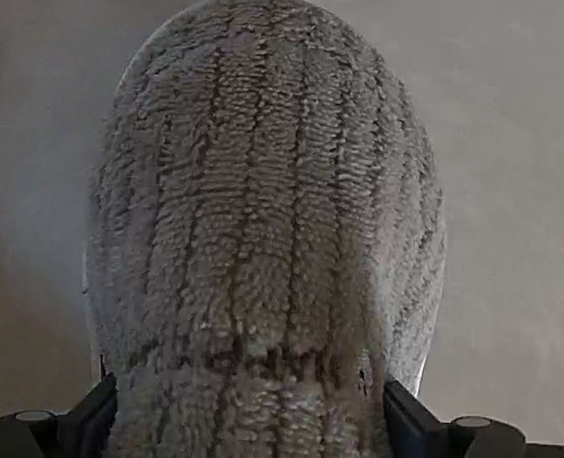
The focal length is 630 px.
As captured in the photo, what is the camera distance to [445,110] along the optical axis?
230 millimetres

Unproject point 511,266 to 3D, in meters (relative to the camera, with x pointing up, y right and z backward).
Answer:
(-0.014, 0.087, -0.233)

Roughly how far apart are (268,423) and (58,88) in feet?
0.513

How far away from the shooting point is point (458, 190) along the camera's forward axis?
23.0 centimetres

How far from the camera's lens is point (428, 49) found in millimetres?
230

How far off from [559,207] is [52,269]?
189 mm

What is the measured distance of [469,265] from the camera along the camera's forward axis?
0.752 feet

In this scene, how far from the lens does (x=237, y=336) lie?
9.6cm

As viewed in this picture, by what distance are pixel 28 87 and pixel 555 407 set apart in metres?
0.231

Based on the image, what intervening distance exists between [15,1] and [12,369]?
127mm

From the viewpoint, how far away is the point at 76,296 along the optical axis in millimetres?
203

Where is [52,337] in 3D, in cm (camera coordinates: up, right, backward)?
(-3.6, -7.6, -20.2)

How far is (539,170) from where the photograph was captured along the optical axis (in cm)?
23.7

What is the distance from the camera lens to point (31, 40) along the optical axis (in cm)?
20.4

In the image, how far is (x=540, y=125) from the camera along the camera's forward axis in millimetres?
238

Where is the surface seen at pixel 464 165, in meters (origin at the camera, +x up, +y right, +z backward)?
(0.023, 0.067, -0.231)
